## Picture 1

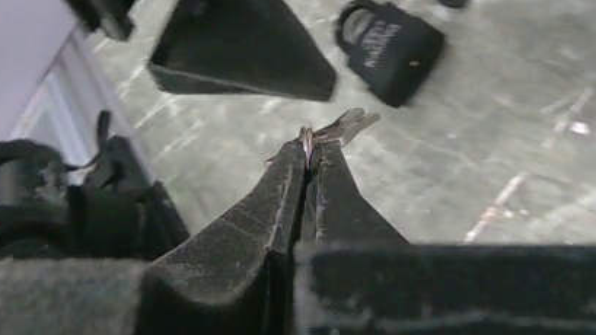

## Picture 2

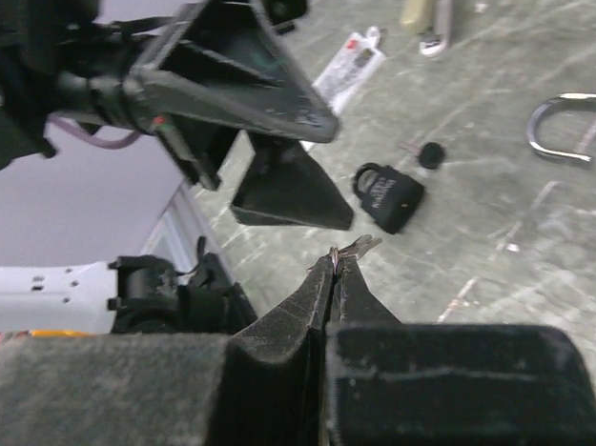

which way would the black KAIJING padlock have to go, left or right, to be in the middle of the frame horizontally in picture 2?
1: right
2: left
2
